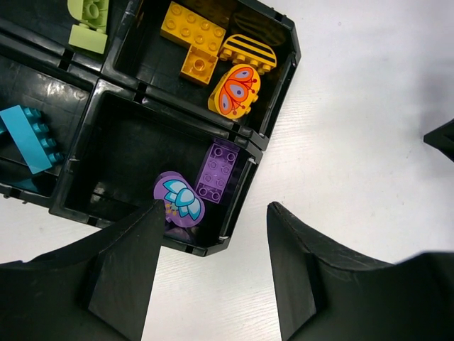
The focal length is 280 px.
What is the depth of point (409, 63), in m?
0.385
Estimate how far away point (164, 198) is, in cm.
29.1
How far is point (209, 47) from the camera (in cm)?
29.2
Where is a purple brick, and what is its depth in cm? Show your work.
Position in the image: (215, 173)
Opposite edges: (203, 168), (228, 178)
Size in pixels = √((228 - 203)² + (178 - 168)²) = 27 px
Physical size ≈ 3.1 cm
Depth = focal length · physical size / size in pixels = 280 · 3.1 / 27 = 32.1 cm
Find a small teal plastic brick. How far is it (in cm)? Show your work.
Position in the image: (23, 122)
Opposite edges: (15, 106), (48, 168)
Size in pixels = √((48 - 15)² + (168 - 106)²) = 70 px
Physical size ≈ 6.4 cm
Depth = focal length · physical size / size in pixels = 280 · 6.4 / 70 = 25.6 cm
